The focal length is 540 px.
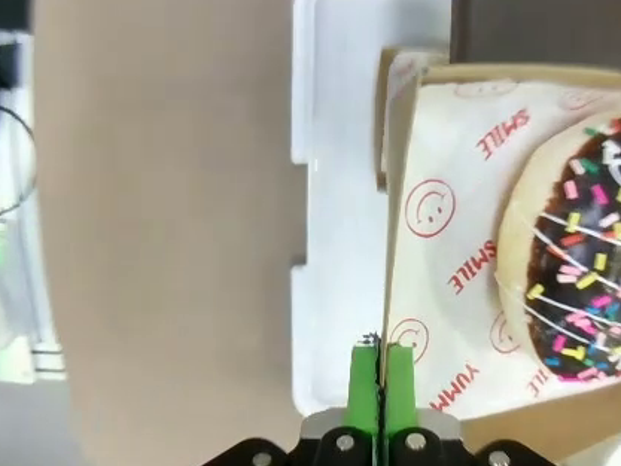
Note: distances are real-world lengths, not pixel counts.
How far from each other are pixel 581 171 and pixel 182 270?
0.439 metres

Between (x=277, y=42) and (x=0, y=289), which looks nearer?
(x=277, y=42)

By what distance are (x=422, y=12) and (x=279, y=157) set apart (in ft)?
0.627

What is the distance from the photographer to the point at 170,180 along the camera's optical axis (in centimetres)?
50.8

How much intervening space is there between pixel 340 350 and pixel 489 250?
0.406m

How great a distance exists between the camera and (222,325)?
1.823 feet

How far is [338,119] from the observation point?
493 millimetres

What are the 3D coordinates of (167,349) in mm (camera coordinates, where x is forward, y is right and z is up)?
(559, -154, -124)

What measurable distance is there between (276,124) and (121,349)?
0.291m

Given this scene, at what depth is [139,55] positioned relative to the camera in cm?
47.1

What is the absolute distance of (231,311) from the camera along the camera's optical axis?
0.552 m

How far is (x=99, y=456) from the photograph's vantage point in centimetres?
59.8

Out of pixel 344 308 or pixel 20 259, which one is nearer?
pixel 344 308

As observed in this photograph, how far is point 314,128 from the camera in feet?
1.617

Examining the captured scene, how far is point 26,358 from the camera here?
2.332 ft

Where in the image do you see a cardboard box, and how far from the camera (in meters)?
(566, 85), 0.163 meters

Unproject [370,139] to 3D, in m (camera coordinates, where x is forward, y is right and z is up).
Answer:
(0.501, 0.055, 0.088)

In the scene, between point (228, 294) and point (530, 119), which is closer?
point (530, 119)
